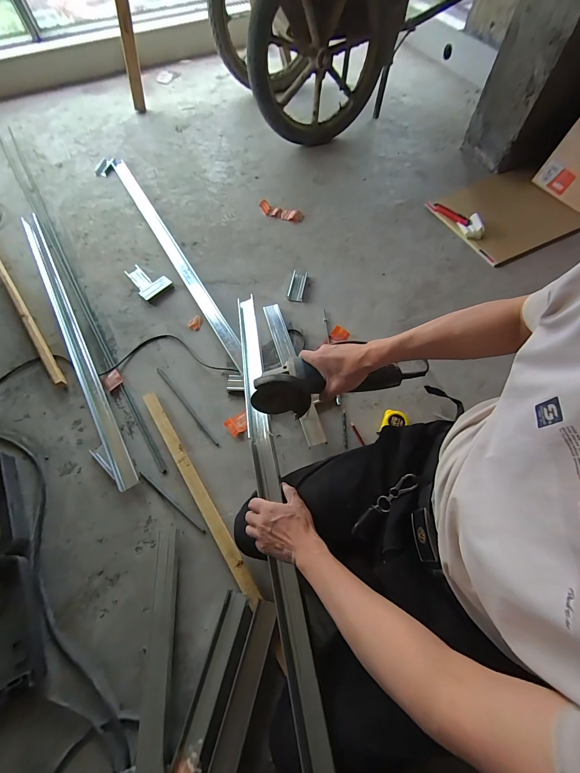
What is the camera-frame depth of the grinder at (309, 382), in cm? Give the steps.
Edges: (270, 370), (421, 376)
Real span parallel to the image plane: about 27.9 cm
Span in the image = sqrt((421 - 270)^2 + (376 - 370)^2) = 151 px
Focal length: about 310 px
Depth = focal length * real span / span in the image = 310 * 27.9 / 151 = 57.3 cm
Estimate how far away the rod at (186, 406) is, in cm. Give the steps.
Edges: (158, 368), (218, 447)
Real span parallel to the image plane: about 28.4 cm
Span in the image = sqrt((218 - 158)^2 + (447 - 368)^2) = 99 px
Depth = focal length * real span / span in the image = 310 * 28.4 / 99 = 88.9 cm
